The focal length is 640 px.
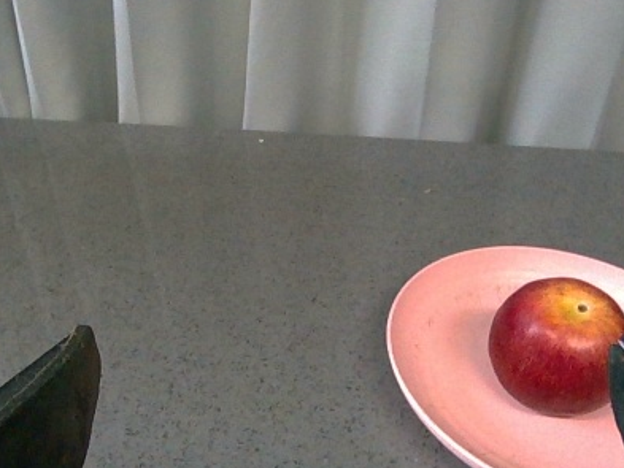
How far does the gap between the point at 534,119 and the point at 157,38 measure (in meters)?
0.431

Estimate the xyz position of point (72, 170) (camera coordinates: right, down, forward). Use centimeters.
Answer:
(-25.5, -6.8, 66.2)

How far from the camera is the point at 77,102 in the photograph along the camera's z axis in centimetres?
76.5

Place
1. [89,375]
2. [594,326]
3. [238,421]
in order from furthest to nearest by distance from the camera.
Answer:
[238,421], [594,326], [89,375]

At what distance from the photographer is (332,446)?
14.70 inches

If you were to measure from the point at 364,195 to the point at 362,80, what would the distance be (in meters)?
0.173

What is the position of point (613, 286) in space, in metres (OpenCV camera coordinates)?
(0.224, 0.039, 0.478)

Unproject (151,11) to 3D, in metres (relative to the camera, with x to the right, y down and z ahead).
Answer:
(-0.173, -0.240, 0.672)

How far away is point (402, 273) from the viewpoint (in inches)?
20.32

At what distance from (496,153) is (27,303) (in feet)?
1.650

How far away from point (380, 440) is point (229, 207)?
29.5 cm

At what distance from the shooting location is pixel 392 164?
2.240 ft

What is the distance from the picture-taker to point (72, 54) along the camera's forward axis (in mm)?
728

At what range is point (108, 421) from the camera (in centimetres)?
38.4

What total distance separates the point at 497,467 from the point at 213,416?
0.549ft

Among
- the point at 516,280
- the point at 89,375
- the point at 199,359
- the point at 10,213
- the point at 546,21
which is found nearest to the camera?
the point at 89,375

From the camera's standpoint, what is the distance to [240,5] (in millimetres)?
685

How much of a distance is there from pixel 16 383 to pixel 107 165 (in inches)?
24.47

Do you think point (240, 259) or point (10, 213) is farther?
point (10, 213)

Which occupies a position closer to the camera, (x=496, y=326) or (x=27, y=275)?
(x=496, y=326)

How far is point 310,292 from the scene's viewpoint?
0.494 m

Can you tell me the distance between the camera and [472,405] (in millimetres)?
397
